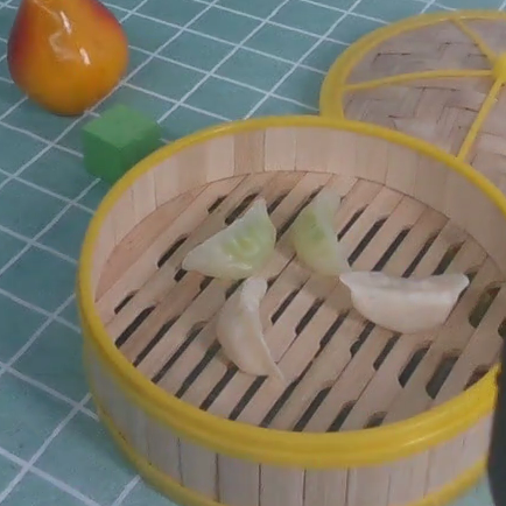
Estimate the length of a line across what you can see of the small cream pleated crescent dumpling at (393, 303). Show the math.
Actual span: about 4.9 cm
Endpoints: (352, 303), (456, 303)
Span in pixels = 456 - 352 = 104 px
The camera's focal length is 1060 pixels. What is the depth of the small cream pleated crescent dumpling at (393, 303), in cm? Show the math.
Distance = focal length * actual span / span in pixels = 1060 * 4.9 / 104 = 49.9 cm
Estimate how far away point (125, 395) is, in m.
0.470
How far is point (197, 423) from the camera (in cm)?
44.7
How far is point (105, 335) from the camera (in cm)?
48.2
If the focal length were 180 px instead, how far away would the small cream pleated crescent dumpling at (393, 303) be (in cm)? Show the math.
Distance = focal length * actual span / span in pixels = 180 * 4.9 / 104 = 8.5 cm
